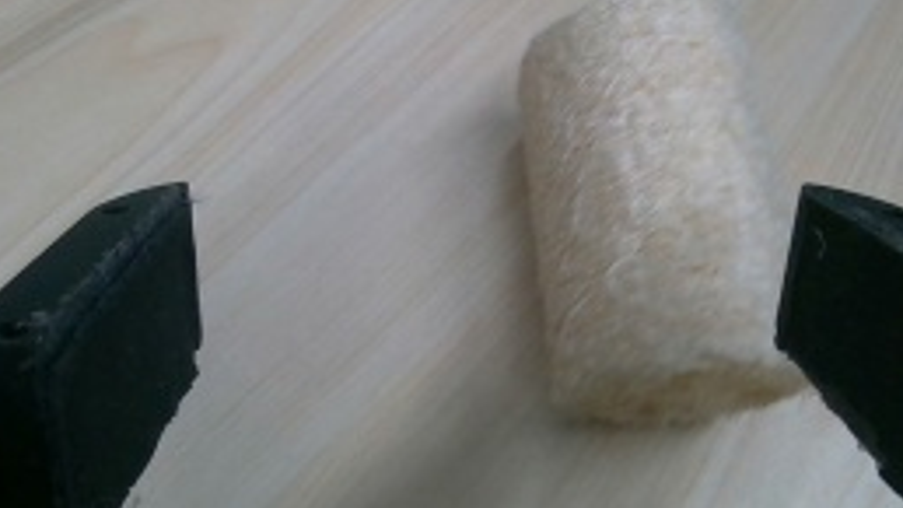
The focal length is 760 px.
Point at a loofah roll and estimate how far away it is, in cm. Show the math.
Pixel: (642, 194)
Edges: (529, 219), (783, 189)
Size in the image = √((783 - 529)² + (219 - 189)²) = 256 px
Physical size ≈ 4.7 cm
Depth = focal length · physical size / size in the image = 760 · 4.7 / 256 = 14.0 cm
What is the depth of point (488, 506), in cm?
14.6
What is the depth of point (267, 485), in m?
0.144
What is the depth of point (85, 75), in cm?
19.0
